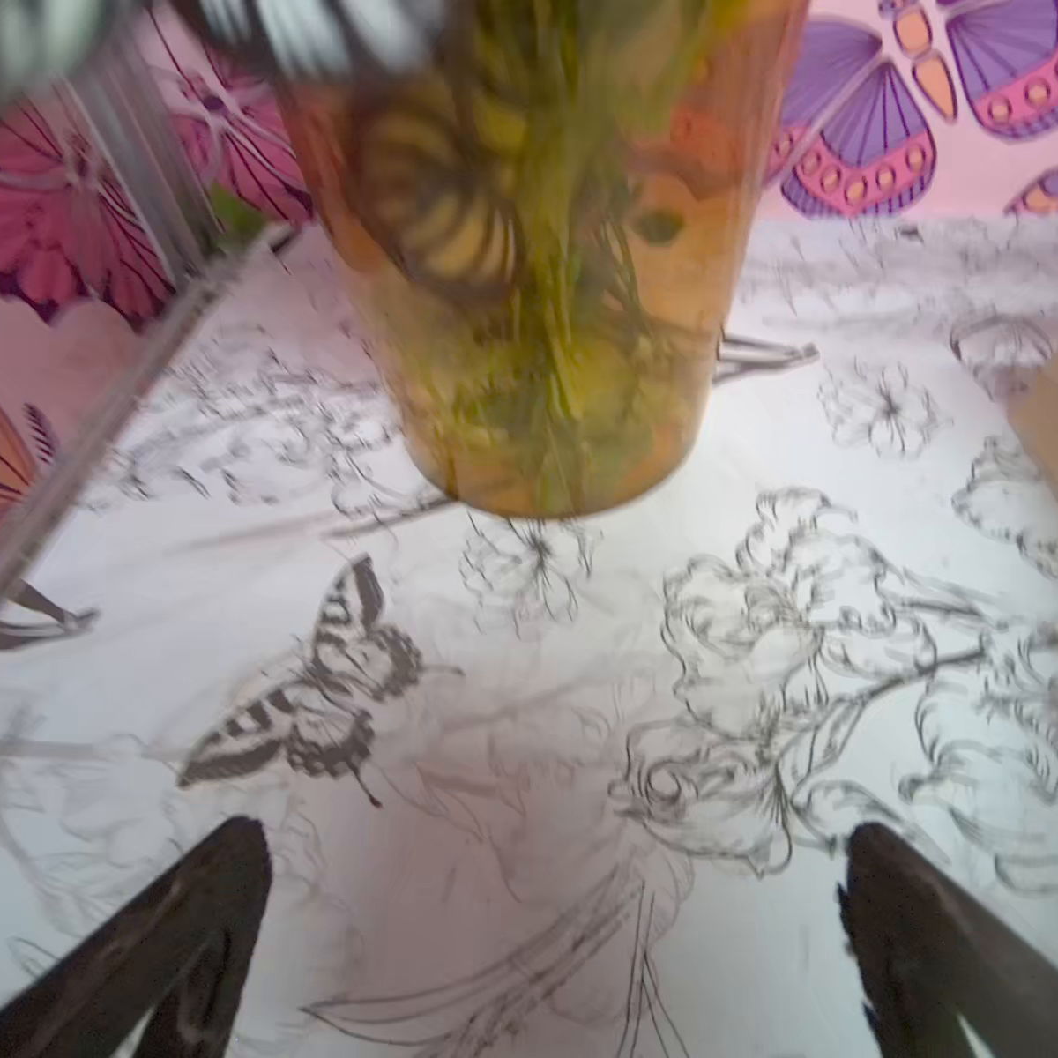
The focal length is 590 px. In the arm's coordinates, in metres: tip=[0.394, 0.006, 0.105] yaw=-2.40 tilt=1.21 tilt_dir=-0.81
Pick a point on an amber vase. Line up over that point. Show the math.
Amber vase: pixel (547, 319)
Going straight down, the gripper lands at: (574, 947)
Gap right in the image ≈ -0.002 m
Gap up in the image ≈ 0.134 m
Image right, in the arm's axes = (cos(yaw), sin(yaw)) = (cos(-2.40), sin(-2.40)) = (-0.737, -0.675)
Image up, in the arm's axes = (-sin(yaw), cos(yaw)) = (0.675, -0.737)
Move = gap right · image right + gap up · image up = -0.002 · (-0.737, -0.675) + 0.134 · (0.675, -0.737) = (0.092, -0.097) m
Goal = tip + move = (0.394, 0.006) + (0.092, -0.097) = (0.486, -0.091) m
Length of the move = √(0.092² + (-0.097)²) = 0.134 m
Already lined up (within 0.02 m)? 0.134 ≥ 0.02, so no
